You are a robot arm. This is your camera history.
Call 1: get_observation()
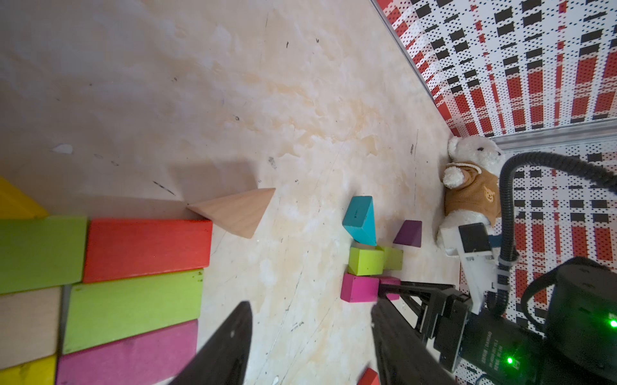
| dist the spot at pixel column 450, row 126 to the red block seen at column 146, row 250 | 75 centimetres |
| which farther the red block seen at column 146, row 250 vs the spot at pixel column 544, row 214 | the spot at pixel column 544, row 214 |
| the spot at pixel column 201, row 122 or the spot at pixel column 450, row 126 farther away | the spot at pixel column 450, row 126 |
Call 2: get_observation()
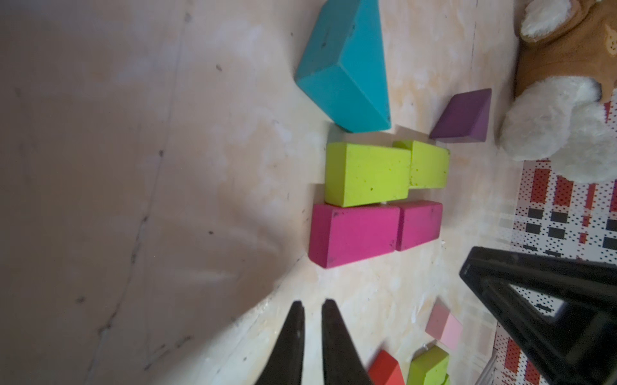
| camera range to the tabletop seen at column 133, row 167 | 7 centimetres |
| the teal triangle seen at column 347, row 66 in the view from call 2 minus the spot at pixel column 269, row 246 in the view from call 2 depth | -2 centimetres |
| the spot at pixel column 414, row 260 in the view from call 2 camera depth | 19 centimetres |
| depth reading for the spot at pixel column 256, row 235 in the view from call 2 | 10 centimetres |
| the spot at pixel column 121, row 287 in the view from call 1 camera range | 12 centimetres |
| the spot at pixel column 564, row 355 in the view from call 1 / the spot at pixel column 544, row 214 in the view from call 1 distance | 56 centimetres |
